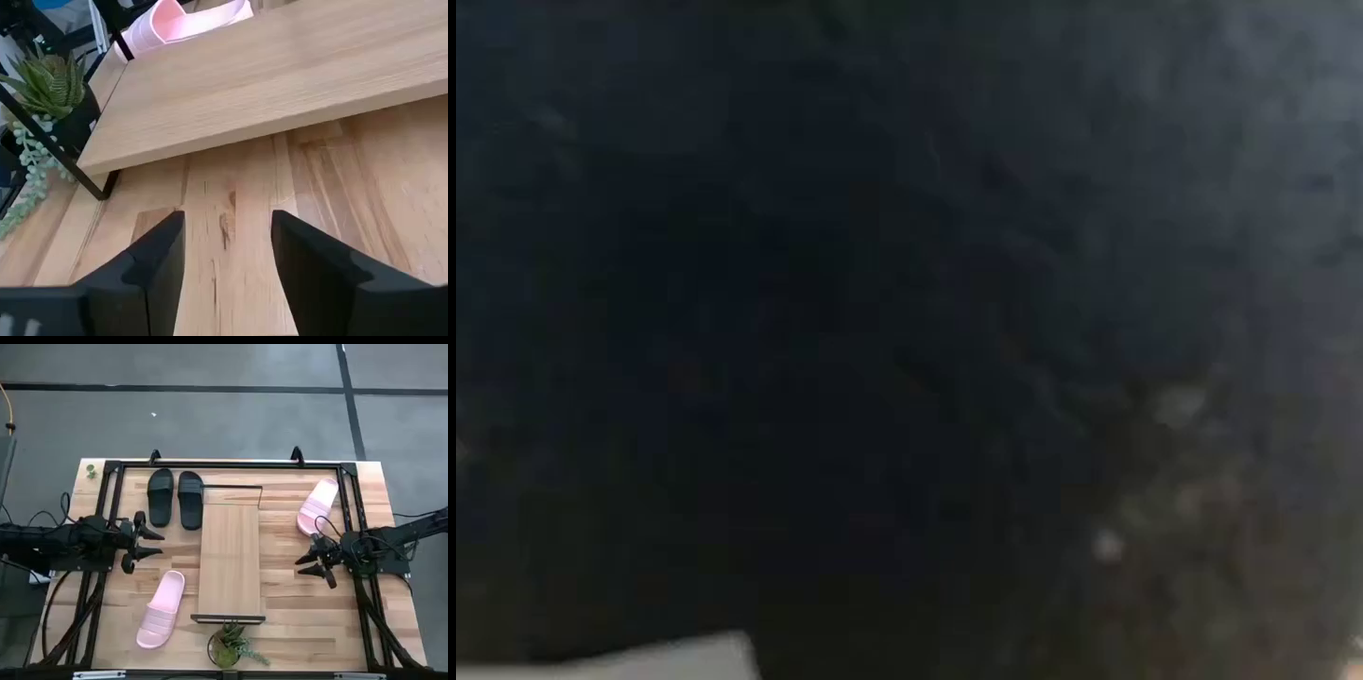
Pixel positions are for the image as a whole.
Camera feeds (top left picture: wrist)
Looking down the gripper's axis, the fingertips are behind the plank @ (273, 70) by 18 centimeters.
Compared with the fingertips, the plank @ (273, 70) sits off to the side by 5 centimeters to the right.
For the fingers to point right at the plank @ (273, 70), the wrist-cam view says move up.
